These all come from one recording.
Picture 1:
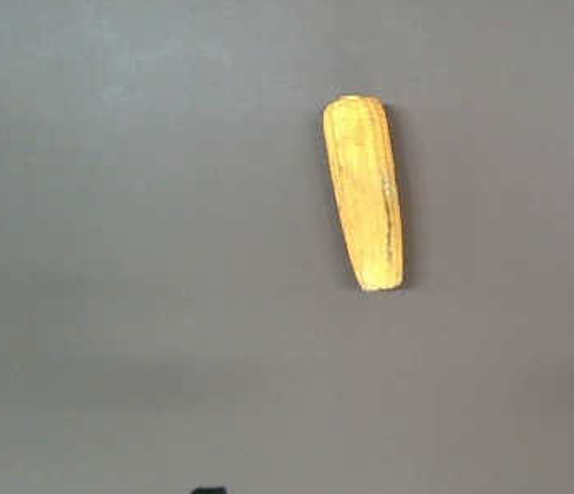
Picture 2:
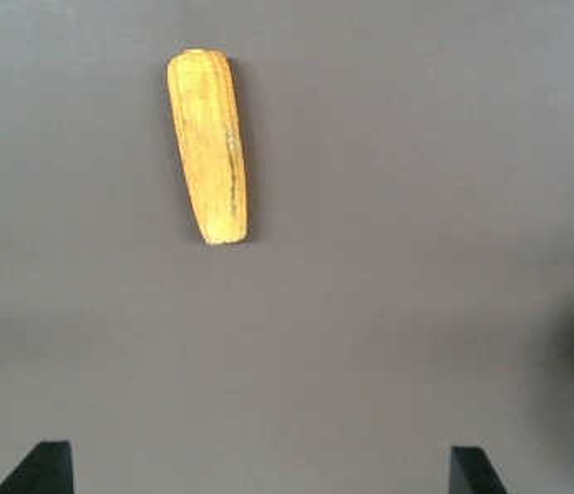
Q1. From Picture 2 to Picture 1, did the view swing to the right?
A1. no

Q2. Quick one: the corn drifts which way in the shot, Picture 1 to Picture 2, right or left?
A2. left

